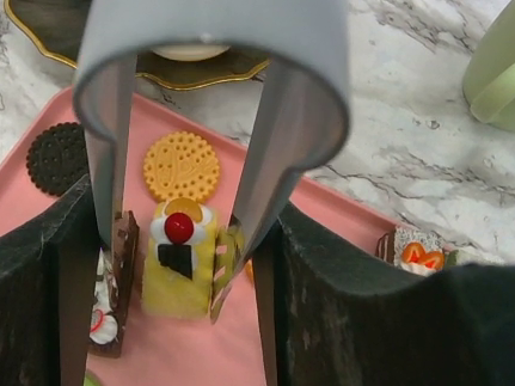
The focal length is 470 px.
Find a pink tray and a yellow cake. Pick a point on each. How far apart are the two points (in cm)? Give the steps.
Pink tray: at (176, 363), depth ≈ 24.9 cm
Yellow cake: at (178, 265), depth ≈ 20.7 cm
Offset in the image plane ≈ 6.5 cm
Depth offset = 24.9 - 20.7 = 4.2 cm
Straight-line distance = sqrt(offset in the image plane^2 + depth offset^2) = sqrt(6.5^2 + 4.2^2) = 7.7 cm
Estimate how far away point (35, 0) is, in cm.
32.0
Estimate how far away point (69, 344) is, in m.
0.097
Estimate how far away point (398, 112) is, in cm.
32.3
